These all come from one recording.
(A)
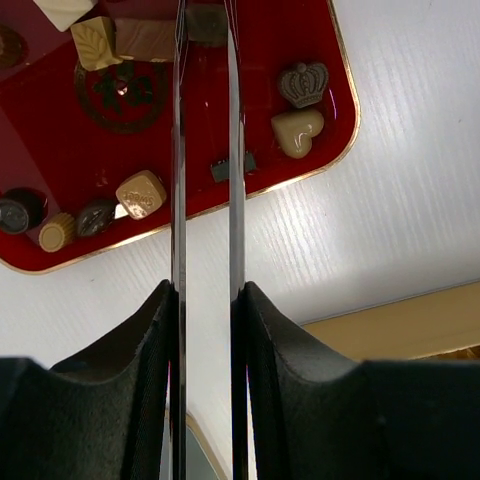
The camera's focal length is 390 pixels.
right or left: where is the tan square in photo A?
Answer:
left
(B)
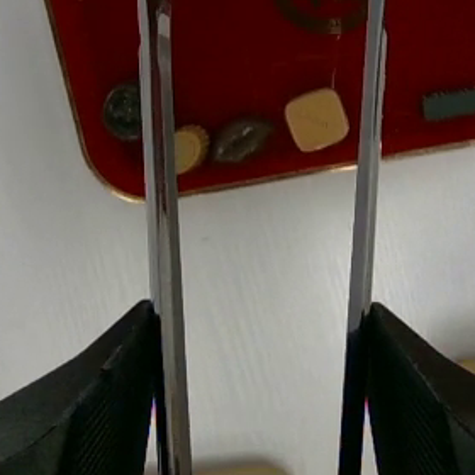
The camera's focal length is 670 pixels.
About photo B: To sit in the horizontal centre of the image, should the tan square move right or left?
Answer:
left
